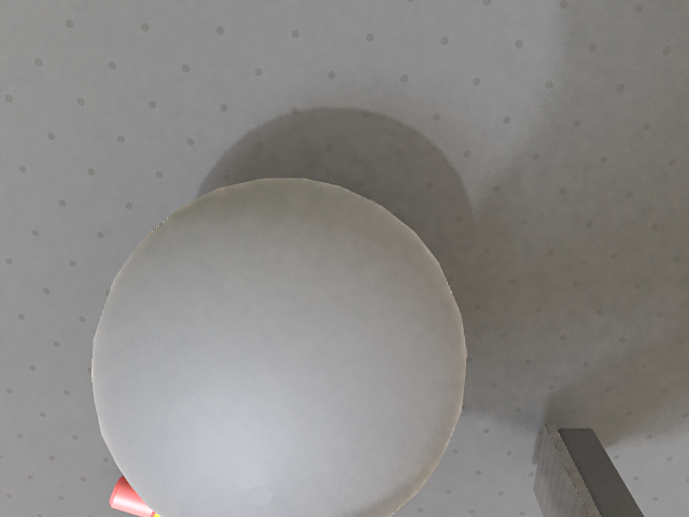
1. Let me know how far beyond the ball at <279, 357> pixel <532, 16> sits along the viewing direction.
0.034 metres
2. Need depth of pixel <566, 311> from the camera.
0.115 metres
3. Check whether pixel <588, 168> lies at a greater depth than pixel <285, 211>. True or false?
true
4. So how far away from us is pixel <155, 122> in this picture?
0.100 metres
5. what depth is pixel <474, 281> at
0.113 metres
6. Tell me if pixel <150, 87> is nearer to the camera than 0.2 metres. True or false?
true
